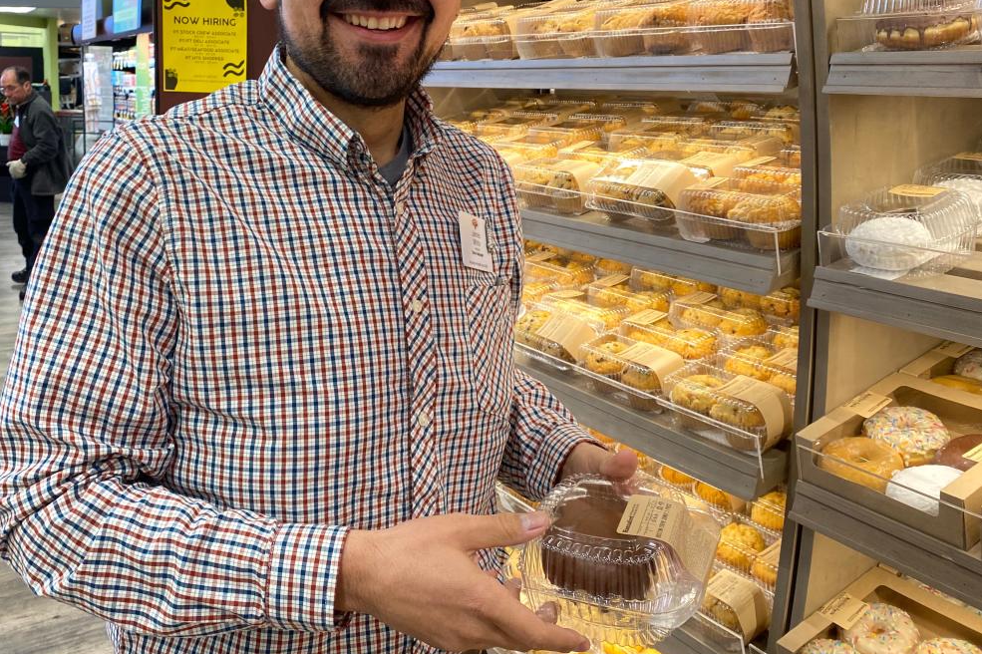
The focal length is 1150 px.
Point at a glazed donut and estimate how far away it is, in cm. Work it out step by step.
Location: (861, 462)
Endpoints: (823, 454), (902, 468)
Apparent size = √((902 − 823)² + (468 − 454)²) = 80 px
Physical size ≈ 10.1 cm
Distance = focal length × physical size ÷ apparent size = 1150 × 10.1 ÷ 80 = 145.2 cm
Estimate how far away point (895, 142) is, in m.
1.549
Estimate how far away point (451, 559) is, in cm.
91.6
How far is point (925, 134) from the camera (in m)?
1.594
